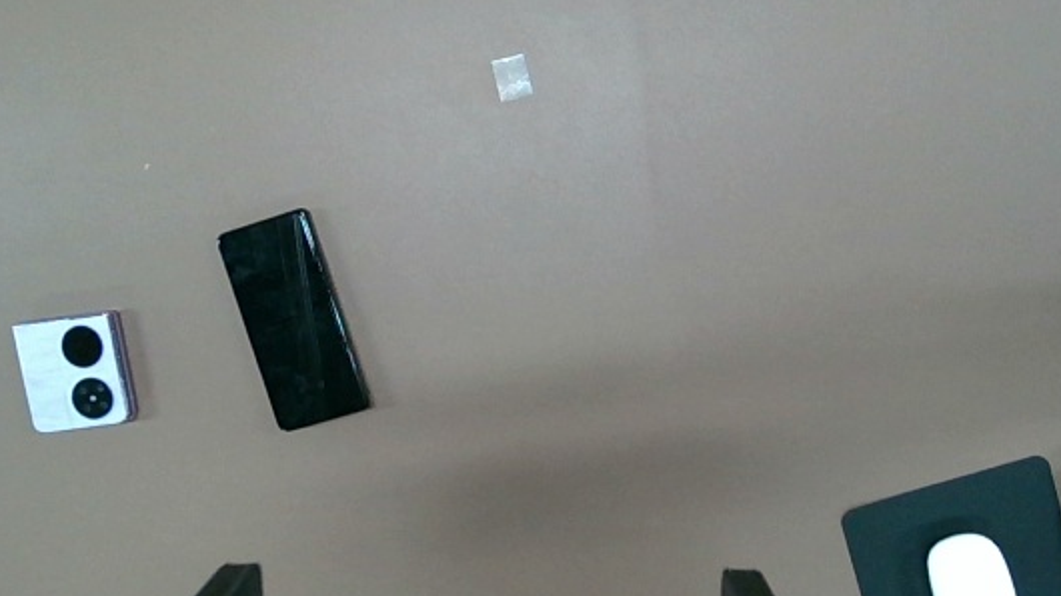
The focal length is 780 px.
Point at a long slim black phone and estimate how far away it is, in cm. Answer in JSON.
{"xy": [293, 317], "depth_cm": 57.5}
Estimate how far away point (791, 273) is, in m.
0.570
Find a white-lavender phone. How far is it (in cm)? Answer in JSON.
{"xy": [79, 375], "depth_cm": 57.5}
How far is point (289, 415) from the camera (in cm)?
58.3
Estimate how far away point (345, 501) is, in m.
0.598
